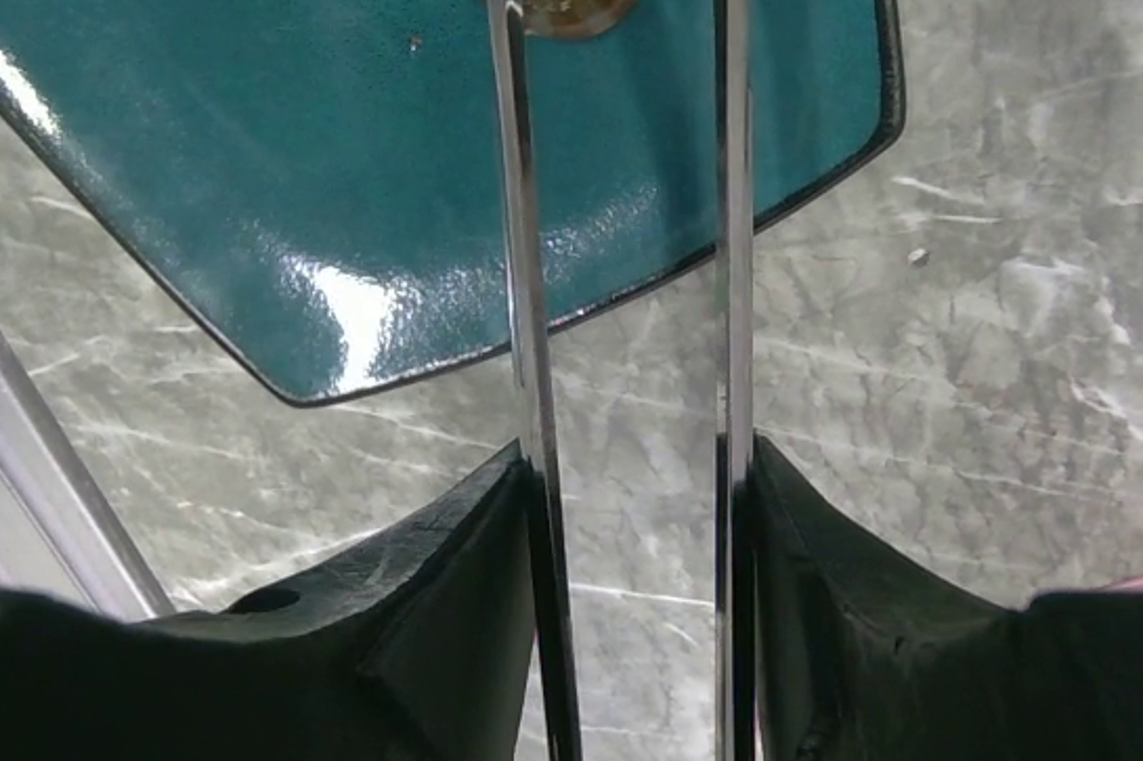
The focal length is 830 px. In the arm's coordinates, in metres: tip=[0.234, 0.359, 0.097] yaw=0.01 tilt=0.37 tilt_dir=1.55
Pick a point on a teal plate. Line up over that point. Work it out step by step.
Teal plate: at (240, 49)
Where the gripper would land: (650, 299)
Gap right in the picture: about -0.088 m
Gap up in the picture: about 0.059 m
Picture right, in the arm's axes = (cos(yaw), sin(yaw)) = (cos(0.01), sin(0.01)) = (1.000, 0.010)
Picture up, in the arm's axes = (-sin(yaw), cos(yaw)) = (-0.010, 1.000)
Move = gap right * picture right + gap up * picture up = -0.088 * (1.000, 0.010) + 0.059 * (-0.010, 1.000) = (-0.089, 0.058) m
New position = tip + move = (0.234, 0.359) + (-0.089, 0.058) = (0.145, 0.417) m
Length of the move = sqrt((-0.089)^2 + 0.058^2) = 0.106 m
Lined up before moving (within 0.02 m)? 0.106 >= 0.02, so no
